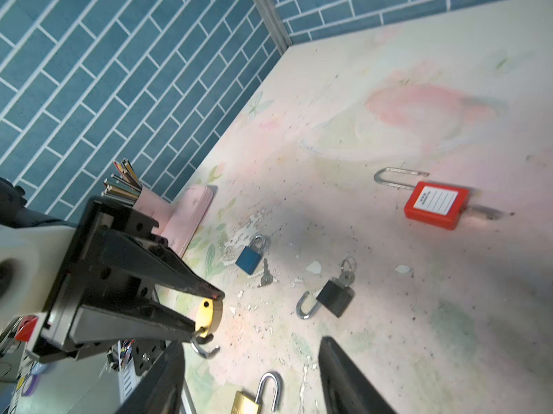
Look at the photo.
**Question:** Which way should a wrist camera swing, right or left, to re-center its view from the blue padlock at column 247, row 260 to the white label at column 437, row 199?
**Answer:** Right.

**Question:** If the photo were rotated 180 degrees, which side of the white label at column 437, row 199 would the blue padlock at column 247, row 260 be on, left or right?
**Answer:** Right.

**Question:** Which would a lidar pulse from the camera bounce back from sooner: the white label at column 437, row 199 or the blue padlock at column 247, row 260?
**Answer:** The white label.

**Question:** If the rule is 'grab the blue padlock at column 247, row 260 unless it is closer to the camera than the white label at column 437, row 199', should the blue padlock at column 247, row 260 be grabbed?
**Answer:** Yes.

